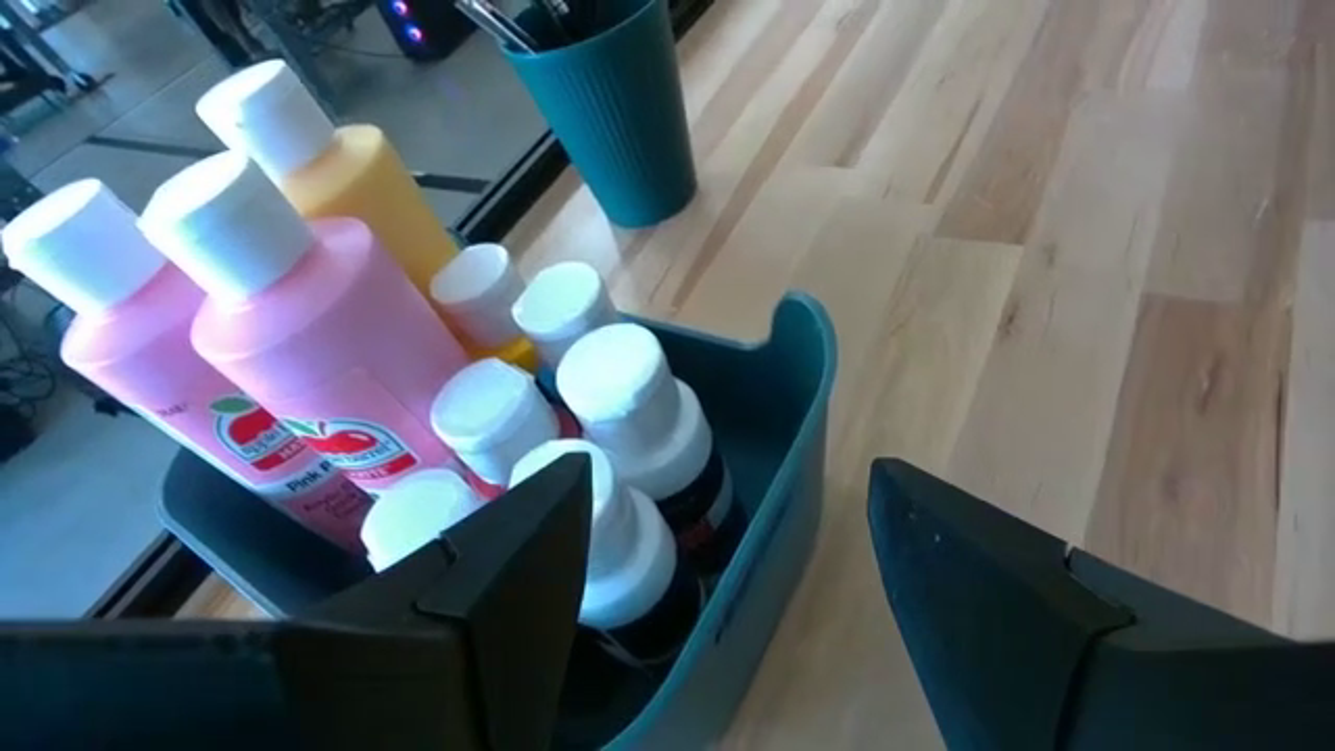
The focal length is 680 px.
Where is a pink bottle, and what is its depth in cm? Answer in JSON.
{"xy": [318, 330], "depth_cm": 15.2}
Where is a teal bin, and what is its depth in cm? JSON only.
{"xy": [762, 384], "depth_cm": 22.7}
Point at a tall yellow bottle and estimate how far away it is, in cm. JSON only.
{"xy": [341, 176], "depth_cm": 19.2}
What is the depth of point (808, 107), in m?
0.40
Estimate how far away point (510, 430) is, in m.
0.17
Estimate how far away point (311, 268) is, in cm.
15.5
